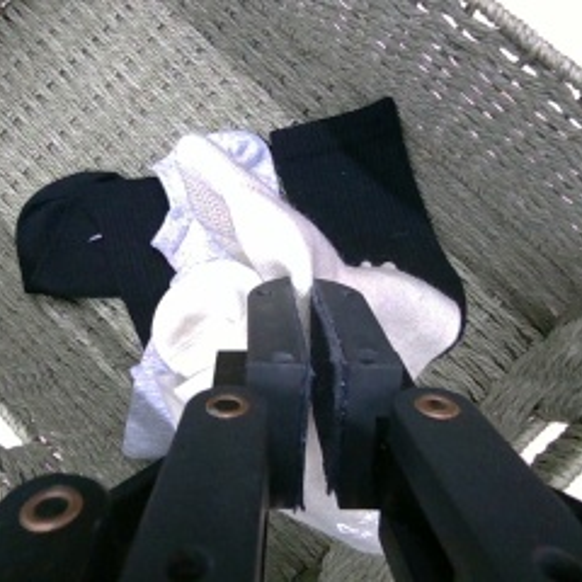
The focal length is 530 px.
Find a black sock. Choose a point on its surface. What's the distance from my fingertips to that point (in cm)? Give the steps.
Where the fingertips would meet: at (295, 321), depth ≈ 11.2 cm
Black sock: at (93, 217), depth ≈ 30.1 cm
Ahead = object depth - fingertip depth = 30.1 - 11.2 = 18.9 cm
Right of the fingertips ≈ -10.0 cm
Down from the fingertips ≈ -4.8 cm
Total distance = sqrt(ahead^2 + right^2 + down^2) = sqrt(18.9^2 + (-10.0)^2 + (-4.8)^2) = 21.9 cm
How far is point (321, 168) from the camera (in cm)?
30.1
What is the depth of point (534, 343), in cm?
28.9
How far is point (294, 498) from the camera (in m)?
0.084
